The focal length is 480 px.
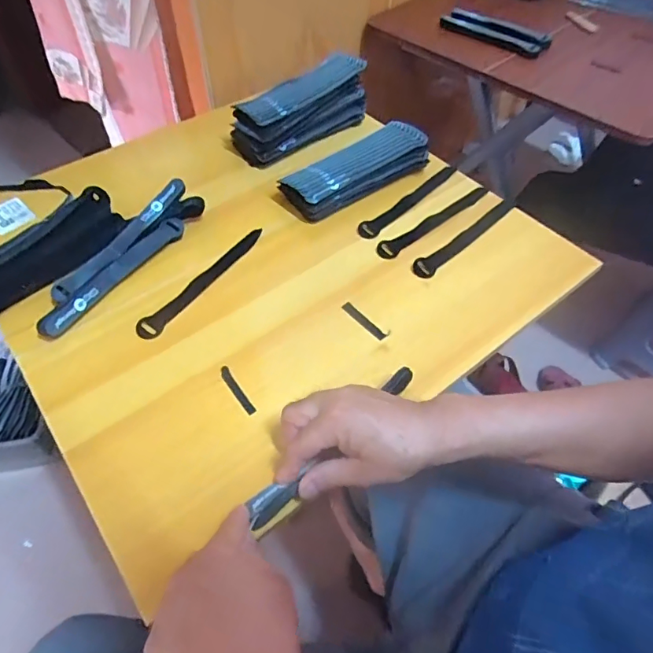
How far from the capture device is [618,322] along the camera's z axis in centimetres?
100.8

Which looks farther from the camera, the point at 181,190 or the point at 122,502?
the point at 181,190

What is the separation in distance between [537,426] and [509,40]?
2.529ft

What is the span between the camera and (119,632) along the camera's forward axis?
390 mm

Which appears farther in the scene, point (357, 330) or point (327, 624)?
point (327, 624)

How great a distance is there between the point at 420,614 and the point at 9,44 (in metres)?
1.648

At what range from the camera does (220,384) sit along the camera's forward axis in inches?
18.82

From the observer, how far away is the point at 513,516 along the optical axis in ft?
1.500

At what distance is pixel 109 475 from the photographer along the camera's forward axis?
421mm

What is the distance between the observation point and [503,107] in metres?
1.003

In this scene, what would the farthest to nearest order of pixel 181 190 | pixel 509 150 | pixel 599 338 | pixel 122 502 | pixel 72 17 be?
pixel 509 150 → pixel 599 338 → pixel 72 17 → pixel 181 190 → pixel 122 502

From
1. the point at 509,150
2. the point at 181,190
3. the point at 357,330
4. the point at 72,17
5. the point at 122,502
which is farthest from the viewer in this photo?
the point at 509,150

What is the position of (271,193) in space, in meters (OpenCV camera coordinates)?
(-0.074, -0.179, 0.653)

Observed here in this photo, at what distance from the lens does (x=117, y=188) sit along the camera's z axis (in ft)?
2.507

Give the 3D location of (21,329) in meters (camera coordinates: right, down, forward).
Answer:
(-0.327, 0.003, 0.518)

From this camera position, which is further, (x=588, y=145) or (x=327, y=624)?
(x=588, y=145)

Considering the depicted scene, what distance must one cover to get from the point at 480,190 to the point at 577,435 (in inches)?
15.36

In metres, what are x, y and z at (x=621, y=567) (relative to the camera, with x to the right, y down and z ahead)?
(0.175, 0.143, 0.287)

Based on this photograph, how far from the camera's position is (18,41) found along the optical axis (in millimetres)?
1288

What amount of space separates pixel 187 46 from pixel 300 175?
0.333 m

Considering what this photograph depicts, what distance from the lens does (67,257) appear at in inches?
21.91

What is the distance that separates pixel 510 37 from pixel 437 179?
1.294 feet

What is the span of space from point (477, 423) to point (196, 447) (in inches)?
9.83
